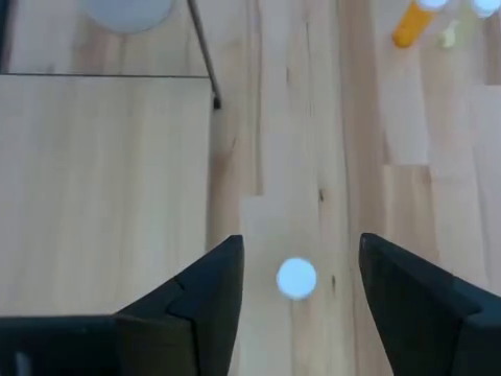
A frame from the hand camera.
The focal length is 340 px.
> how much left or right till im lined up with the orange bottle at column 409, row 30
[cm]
Right 11.8 centimetres
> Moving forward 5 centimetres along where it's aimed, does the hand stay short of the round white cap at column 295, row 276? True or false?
True
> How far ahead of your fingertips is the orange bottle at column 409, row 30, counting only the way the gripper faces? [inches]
9.7 inches
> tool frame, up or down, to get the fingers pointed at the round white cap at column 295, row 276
Down
